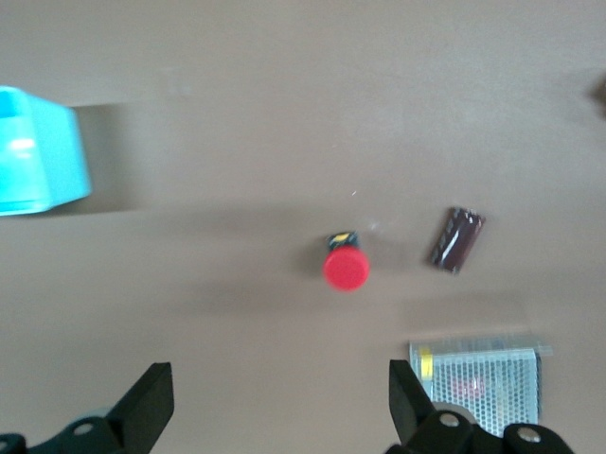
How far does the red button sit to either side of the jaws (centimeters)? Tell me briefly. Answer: Around 4.4cm right.
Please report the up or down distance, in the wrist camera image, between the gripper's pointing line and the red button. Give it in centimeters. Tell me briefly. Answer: A correction of 2.1cm up.
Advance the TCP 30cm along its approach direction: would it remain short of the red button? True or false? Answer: False
